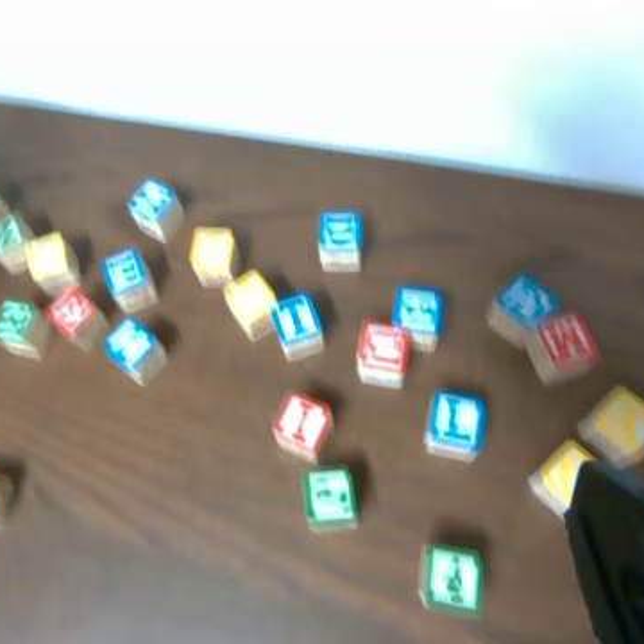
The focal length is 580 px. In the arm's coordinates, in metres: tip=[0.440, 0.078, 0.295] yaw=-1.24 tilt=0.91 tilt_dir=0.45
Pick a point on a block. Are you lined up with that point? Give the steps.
Block: pixel (623, 428)
Spot straight below the gripper: (327, 595)
Offset right in the picture ≈ 0.182 m
Offset up in the picture ≈ 0.090 m
Picture right, in the arm's axes = (cos(yaw), sin(yaw)) = (cos(-1.24), sin(-1.24)) = (0.325, -0.946)
Picture up, in the arm's axes = (-sin(yaw), cos(yaw)) = (0.946, 0.325)
Move = offset right × picture right + offset up × picture up = 0.182 × (0.325, -0.946) + 0.090 × (0.946, 0.325) = (0.144, -0.143) m
New position = tip + move = (0.440, 0.078) + (0.144, -0.143) = (0.584, -0.065) m
Distance to move = √(0.144² + (-0.143)²) = 0.203 m
Lined up (within 0.02 m)? 0.203 ≥ 0.02, so no
